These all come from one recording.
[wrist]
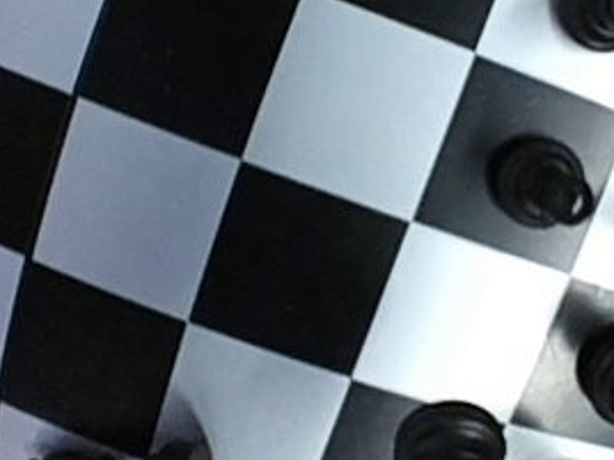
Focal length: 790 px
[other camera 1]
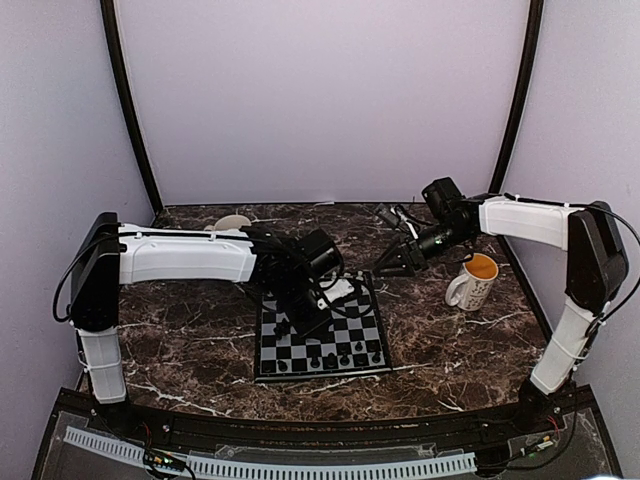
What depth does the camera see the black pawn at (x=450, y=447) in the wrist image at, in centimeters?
about 10.3 cm

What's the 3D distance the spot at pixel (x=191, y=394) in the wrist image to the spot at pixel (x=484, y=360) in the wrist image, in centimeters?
about 5.5 cm

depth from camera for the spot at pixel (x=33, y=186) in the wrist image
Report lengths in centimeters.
about 14.0 cm

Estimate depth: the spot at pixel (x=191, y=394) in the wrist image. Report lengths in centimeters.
about 14.7 cm

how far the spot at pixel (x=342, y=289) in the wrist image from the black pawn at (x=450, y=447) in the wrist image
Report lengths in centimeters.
about 4.4 cm

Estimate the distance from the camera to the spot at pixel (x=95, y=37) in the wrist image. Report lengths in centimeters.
about 13.3 cm

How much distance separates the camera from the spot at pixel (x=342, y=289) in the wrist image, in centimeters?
about 14.1 cm

